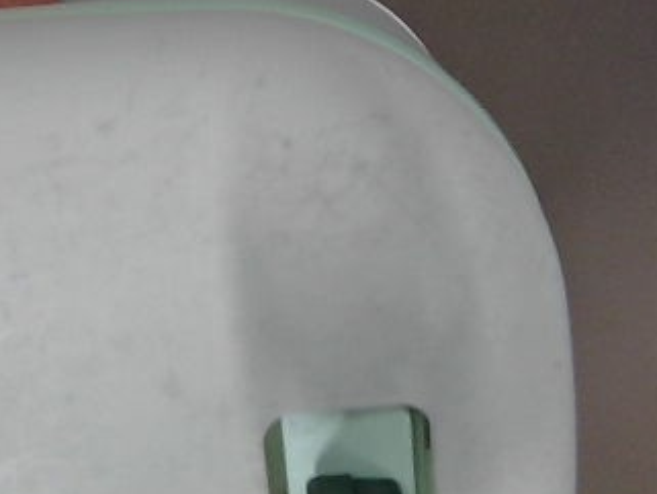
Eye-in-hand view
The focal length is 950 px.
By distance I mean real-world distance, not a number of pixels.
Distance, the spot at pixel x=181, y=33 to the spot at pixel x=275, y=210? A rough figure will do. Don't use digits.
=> thirty millimetres
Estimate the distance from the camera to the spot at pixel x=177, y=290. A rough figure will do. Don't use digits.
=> one hundred forty millimetres
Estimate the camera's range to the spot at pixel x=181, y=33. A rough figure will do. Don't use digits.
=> one hundred thirty-nine millimetres
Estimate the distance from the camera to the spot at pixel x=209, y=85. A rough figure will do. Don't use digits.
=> one hundred thirty-six millimetres
